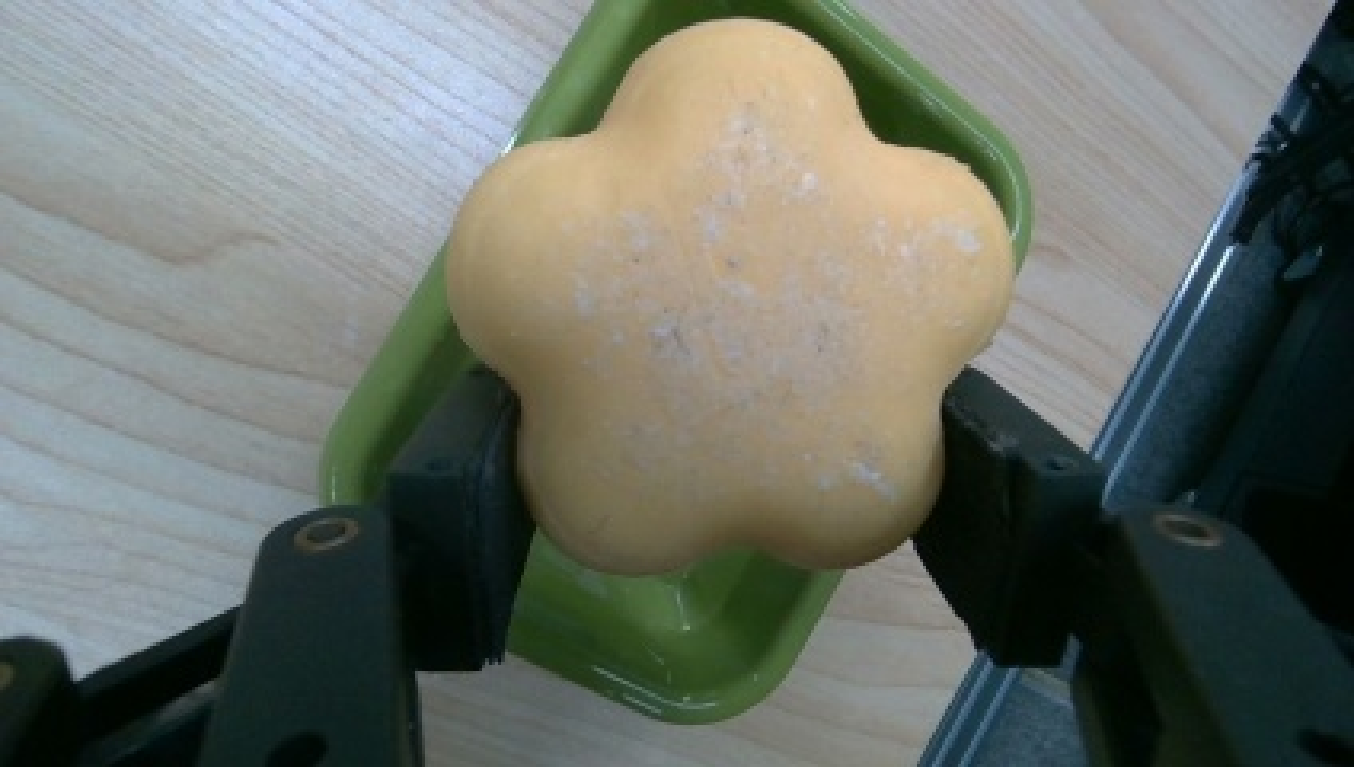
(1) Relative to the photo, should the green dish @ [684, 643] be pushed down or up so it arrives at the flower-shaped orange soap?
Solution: up
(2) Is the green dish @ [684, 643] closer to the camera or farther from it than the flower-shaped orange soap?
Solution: farther
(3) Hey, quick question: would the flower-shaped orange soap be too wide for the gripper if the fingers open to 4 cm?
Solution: Yep
